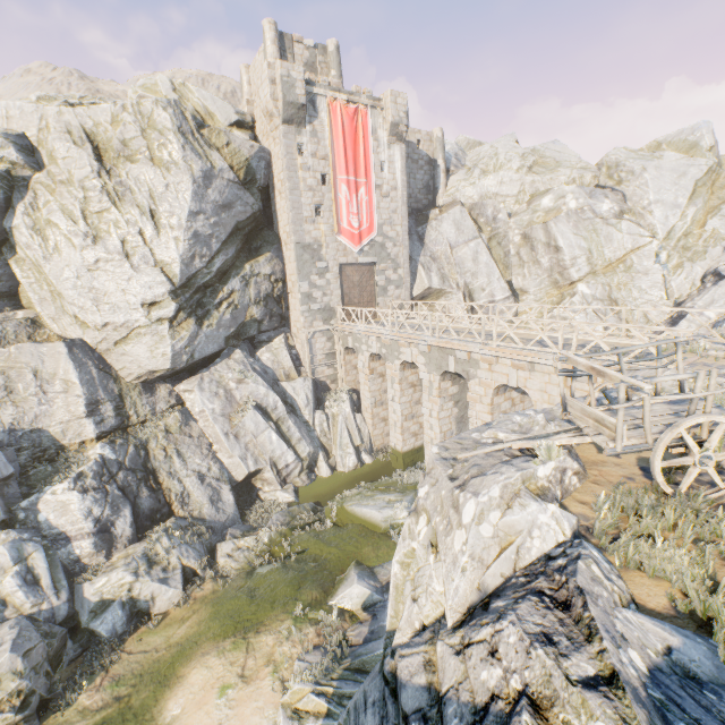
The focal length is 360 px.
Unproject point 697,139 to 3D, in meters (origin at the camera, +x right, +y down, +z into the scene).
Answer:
(24.57, -16.34, 26.61)

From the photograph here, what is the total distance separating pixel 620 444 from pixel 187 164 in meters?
21.8

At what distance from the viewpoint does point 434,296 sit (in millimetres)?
28625

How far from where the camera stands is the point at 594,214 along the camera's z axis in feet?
88.5

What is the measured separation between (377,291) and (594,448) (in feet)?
69.0

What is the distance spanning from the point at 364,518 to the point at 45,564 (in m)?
11.7

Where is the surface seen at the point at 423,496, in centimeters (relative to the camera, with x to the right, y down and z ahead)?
(89, 197, 532)

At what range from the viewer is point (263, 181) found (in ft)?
72.9

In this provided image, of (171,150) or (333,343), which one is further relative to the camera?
(333,343)

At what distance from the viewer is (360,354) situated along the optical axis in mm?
22703

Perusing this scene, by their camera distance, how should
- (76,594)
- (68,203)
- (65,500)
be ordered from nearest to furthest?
(76,594) < (65,500) < (68,203)

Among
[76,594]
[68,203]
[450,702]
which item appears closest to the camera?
[450,702]

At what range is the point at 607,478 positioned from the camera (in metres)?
5.35

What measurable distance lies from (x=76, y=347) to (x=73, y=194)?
7484 millimetres

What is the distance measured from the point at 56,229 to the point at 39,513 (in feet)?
42.6

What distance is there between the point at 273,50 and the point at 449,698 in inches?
1275

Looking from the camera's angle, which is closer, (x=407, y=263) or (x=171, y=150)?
(x=171, y=150)

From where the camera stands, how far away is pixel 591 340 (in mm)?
14234

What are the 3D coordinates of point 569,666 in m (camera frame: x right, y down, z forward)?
(1.48, 2.17, 2.59)

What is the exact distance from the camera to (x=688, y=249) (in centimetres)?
2466

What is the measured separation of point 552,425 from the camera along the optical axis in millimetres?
6852

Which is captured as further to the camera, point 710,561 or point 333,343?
point 333,343

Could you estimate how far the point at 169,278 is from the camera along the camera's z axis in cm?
1816
